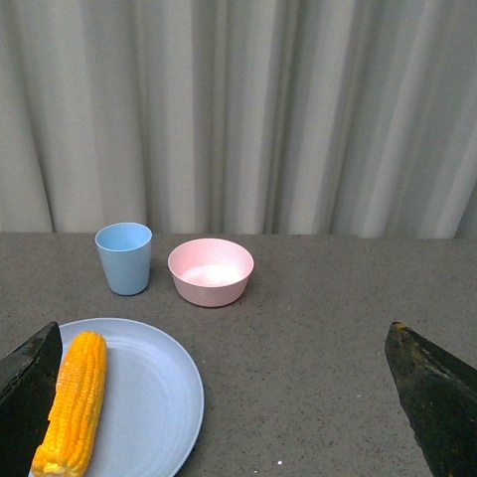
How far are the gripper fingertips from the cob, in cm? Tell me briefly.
Around 27.4 cm to the cob.

